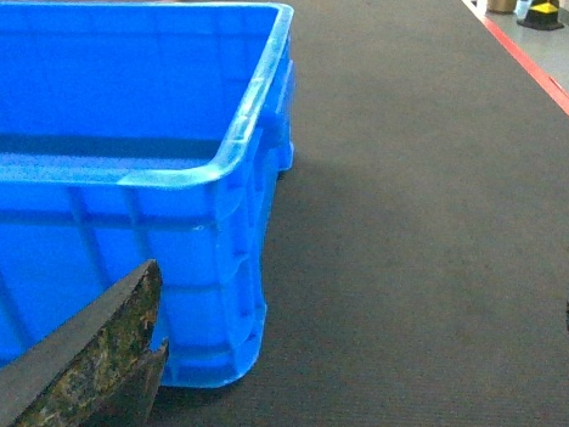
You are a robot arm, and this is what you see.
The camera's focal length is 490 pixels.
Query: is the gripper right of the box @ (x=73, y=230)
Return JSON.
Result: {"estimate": true}
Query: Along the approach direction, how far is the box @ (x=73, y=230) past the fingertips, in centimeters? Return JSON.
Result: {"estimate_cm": 12.0}
